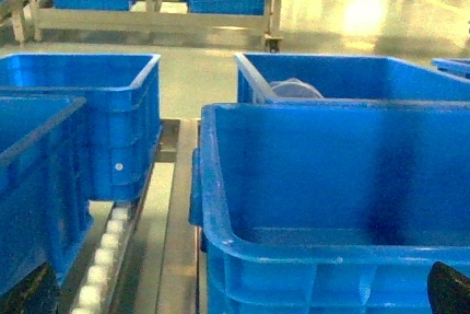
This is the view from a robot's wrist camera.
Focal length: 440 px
remaining fingertip advance to the blue crate at [10, 166]?
1) 9 inches 2) 5 inches 3) 3 inches
1)

To grab the blue crate at [10, 166], do I steer left or right?
1) right 2) left
2)

